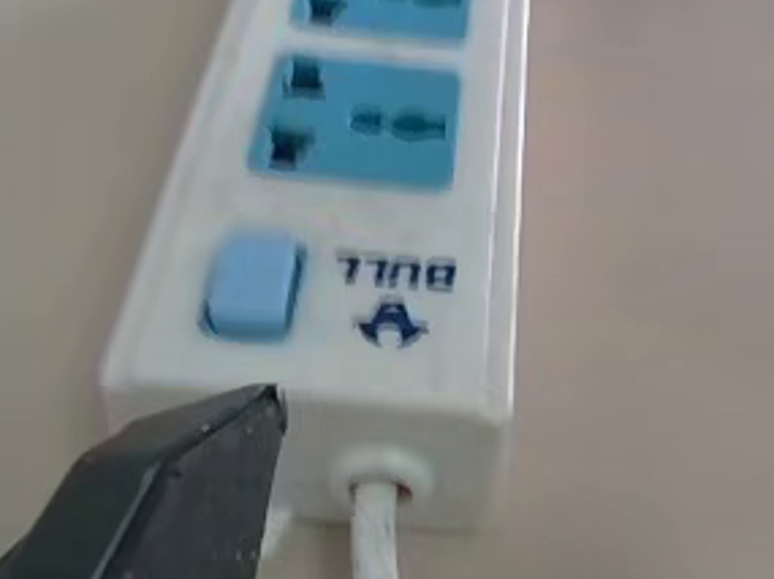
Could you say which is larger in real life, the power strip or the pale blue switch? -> power strip
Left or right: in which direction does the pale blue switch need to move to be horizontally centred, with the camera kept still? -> right
